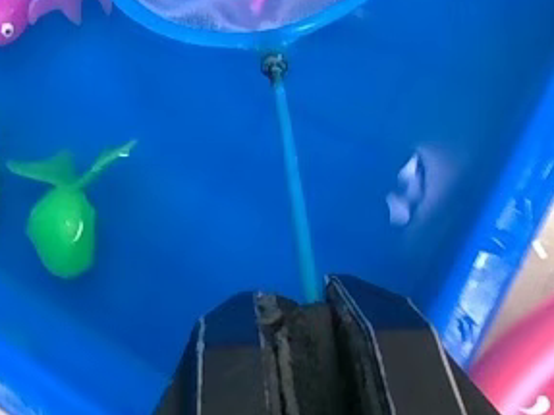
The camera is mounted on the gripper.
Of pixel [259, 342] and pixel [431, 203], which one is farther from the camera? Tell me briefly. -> Looks like pixel [431, 203].
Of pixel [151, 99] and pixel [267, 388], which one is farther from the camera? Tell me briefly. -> Looks like pixel [151, 99].
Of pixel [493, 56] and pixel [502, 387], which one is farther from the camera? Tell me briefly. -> Looks like pixel [493, 56].
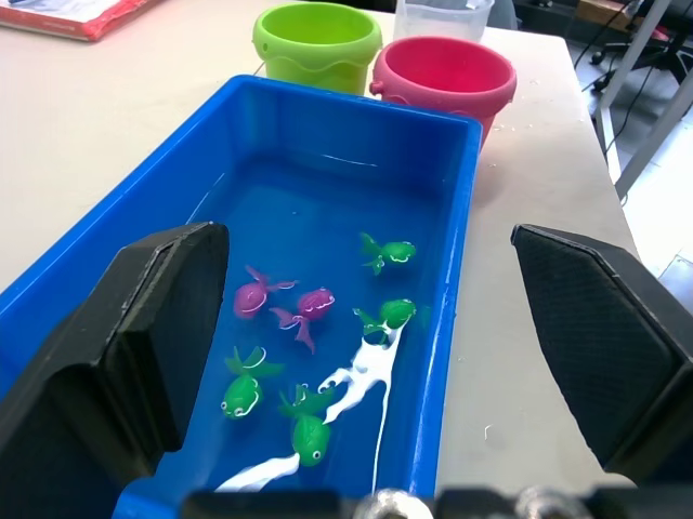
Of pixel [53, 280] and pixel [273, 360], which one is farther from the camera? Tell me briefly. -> Looks like pixel [273, 360].
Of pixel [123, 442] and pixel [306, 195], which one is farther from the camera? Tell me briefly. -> Looks like pixel [306, 195].
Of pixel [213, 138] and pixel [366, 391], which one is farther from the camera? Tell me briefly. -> Looks like pixel [213, 138].
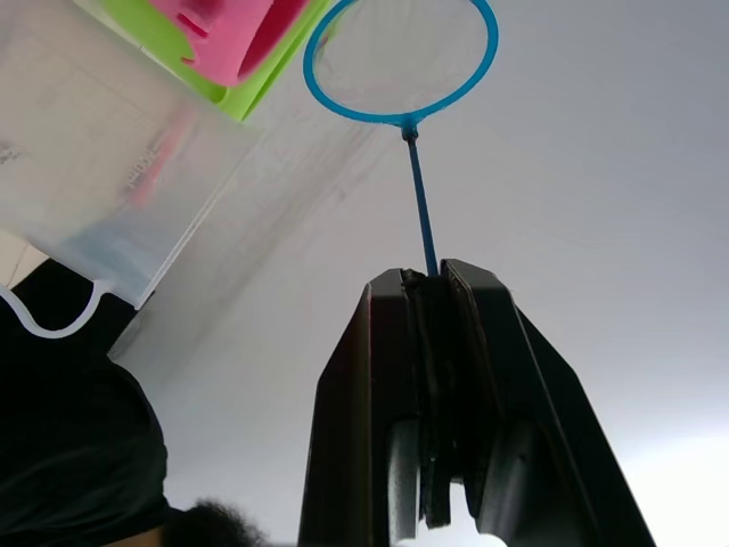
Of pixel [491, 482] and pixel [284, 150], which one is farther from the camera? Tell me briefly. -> Looks like pixel [284, 150].
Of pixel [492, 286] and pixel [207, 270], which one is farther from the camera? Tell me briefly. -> Looks like pixel [207, 270].
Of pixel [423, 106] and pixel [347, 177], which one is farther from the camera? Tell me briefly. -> Looks like pixel [347, 177].
